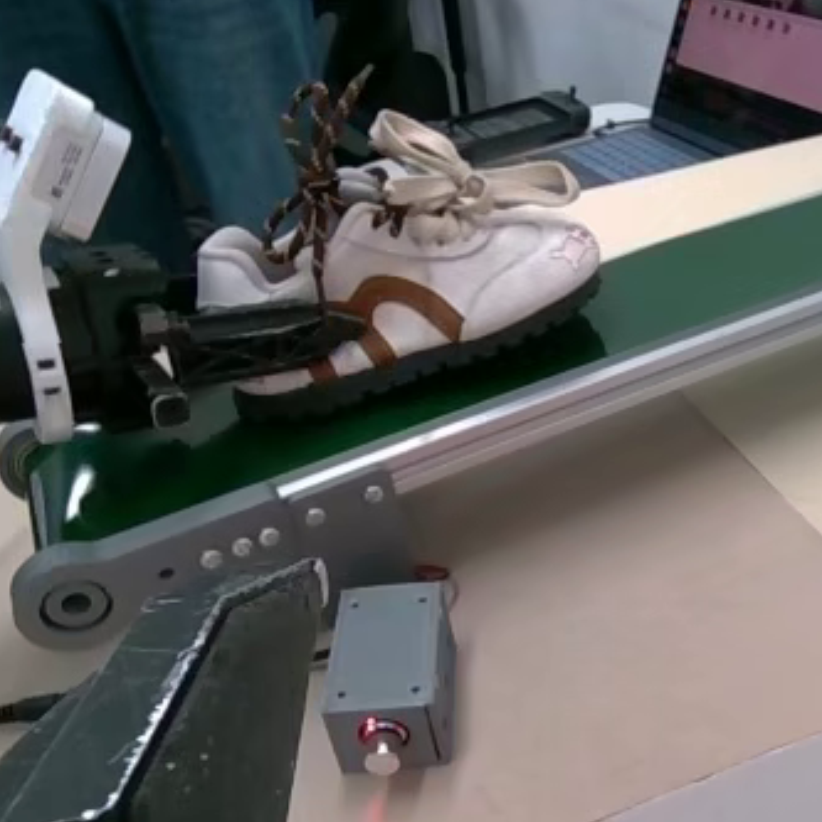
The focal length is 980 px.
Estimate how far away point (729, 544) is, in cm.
41.1
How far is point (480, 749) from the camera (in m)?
0.339
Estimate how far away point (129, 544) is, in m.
0.330
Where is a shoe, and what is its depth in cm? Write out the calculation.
Location: (452, 262)
Edges: (220, 307), (575, 186)
Size in pixels = √((575 − 220)² + (307 − 186)²) = 375 px
Real size ≈ 15.0 cm
Distance from the camera = focal length × real size / size in pixels = 980 × 15.0 / 375 = 39.2 cm
